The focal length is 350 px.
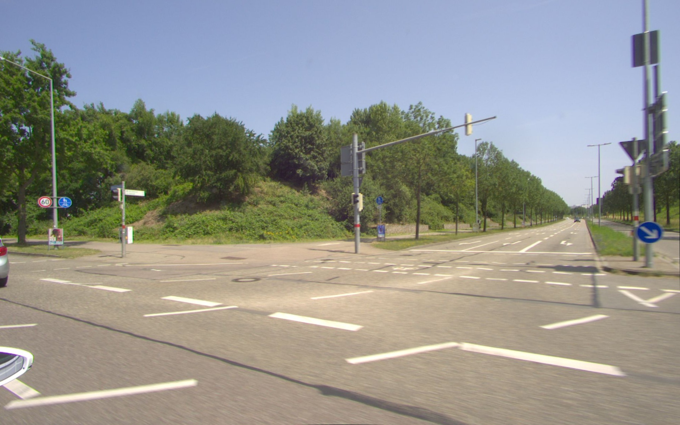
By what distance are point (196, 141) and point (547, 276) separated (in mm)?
28825

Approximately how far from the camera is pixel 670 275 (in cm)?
876

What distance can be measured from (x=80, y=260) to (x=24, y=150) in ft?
41.1

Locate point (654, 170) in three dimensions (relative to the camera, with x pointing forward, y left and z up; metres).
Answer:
(9.92, -8.97, 1.33)

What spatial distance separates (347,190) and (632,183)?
24393 mm

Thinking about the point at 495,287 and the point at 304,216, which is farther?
the point at 304,216

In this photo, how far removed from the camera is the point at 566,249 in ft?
58.9

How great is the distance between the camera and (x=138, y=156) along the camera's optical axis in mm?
39931

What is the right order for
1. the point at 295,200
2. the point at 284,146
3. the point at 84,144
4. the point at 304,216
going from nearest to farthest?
the point at 84,144
the point at 304,216
the point at 295,200
the point at 284,146

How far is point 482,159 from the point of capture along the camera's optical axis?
44.4 meters

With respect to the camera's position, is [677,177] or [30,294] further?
[677,177]

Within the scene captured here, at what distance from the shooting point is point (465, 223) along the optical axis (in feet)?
228

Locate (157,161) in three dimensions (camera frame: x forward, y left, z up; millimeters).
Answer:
(42882, 22551, 6798)

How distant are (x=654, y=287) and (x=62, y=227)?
44.2 m

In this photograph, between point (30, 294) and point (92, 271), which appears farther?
point (92, 271)

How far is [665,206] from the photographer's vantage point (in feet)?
195

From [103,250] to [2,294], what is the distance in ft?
42.2

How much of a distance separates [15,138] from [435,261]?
25.2 metres

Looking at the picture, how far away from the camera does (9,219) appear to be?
3908 cm

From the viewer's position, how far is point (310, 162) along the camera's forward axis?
38.6 meters

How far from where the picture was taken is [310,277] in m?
9.83

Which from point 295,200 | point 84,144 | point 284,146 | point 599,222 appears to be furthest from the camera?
point 599,222

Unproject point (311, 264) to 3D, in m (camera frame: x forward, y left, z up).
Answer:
(13.39, 1.11, -1.69)
